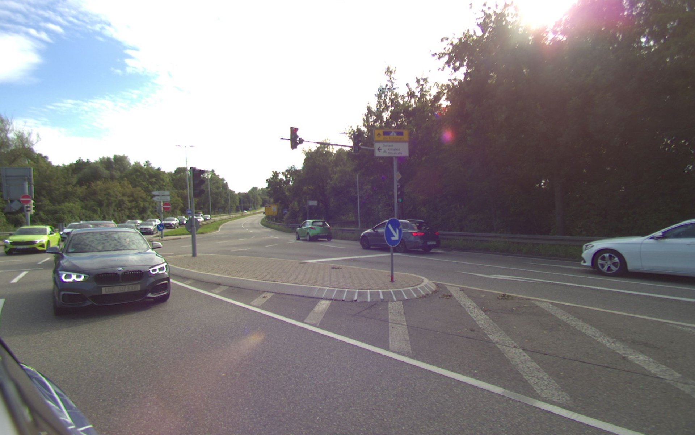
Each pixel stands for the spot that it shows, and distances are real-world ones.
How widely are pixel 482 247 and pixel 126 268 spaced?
13.6 meters

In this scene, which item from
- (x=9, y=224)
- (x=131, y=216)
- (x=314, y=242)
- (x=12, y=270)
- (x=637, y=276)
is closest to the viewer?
(x=637, y=276)

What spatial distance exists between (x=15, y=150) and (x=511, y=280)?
230 feet

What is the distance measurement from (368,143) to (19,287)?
20.4m

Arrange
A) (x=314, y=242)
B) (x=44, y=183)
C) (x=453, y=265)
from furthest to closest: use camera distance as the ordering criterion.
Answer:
(x=44, y=183) → (x=314, y=242) → (x=453, y=265)

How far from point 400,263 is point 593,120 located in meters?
8.58

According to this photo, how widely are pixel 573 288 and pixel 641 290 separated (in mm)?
1130

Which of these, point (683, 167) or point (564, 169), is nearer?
point (683, 167)

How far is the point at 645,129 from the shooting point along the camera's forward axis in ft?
45.6

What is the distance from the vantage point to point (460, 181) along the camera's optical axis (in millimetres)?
25316

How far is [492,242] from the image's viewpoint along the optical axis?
15.6m

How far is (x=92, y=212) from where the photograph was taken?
2362 inches

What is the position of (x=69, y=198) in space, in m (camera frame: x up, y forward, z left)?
(2.75, 56.82, 42.91)

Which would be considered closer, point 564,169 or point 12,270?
point 12,270

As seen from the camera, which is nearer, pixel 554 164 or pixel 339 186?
pixel 554 164

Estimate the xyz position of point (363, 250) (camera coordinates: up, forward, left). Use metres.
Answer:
(-1.60, 17.20, -1.01)

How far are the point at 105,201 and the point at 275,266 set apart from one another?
65.3 m

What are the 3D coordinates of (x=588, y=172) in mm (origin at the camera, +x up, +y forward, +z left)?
(1920, 16438, -11215)

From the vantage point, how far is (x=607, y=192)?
15247 mm

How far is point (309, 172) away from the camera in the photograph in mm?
42130

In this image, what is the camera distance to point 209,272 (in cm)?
970

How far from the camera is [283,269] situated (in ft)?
32.7

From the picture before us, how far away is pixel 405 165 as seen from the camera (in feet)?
87.4
